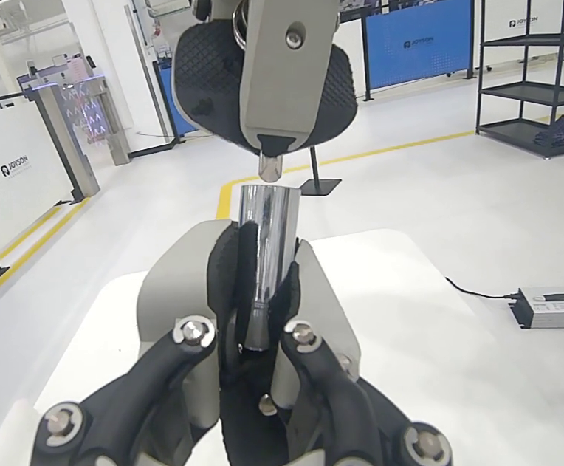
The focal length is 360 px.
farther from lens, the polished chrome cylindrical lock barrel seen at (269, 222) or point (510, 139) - point (510, 139)
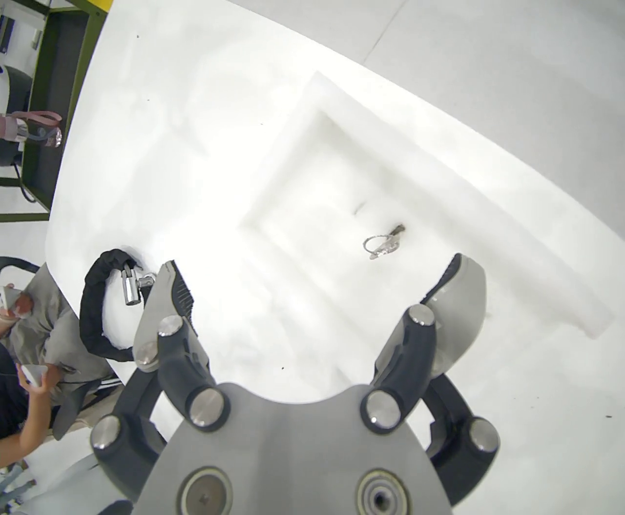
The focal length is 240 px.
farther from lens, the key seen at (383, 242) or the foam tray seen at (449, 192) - the key
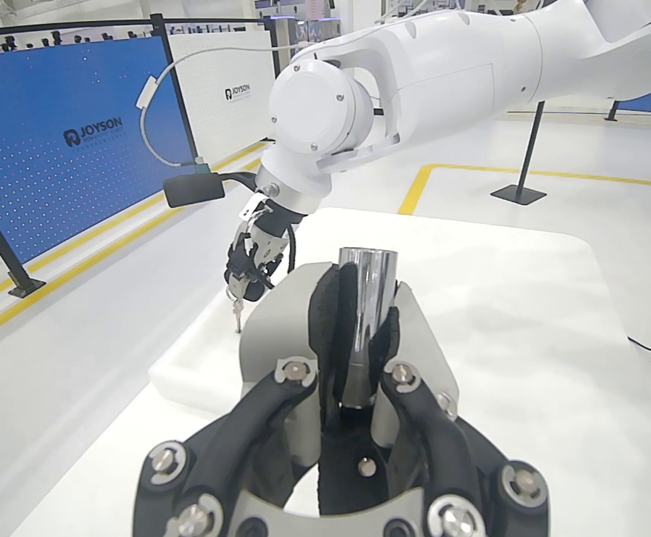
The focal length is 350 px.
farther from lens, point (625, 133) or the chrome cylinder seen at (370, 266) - point (625, 133)
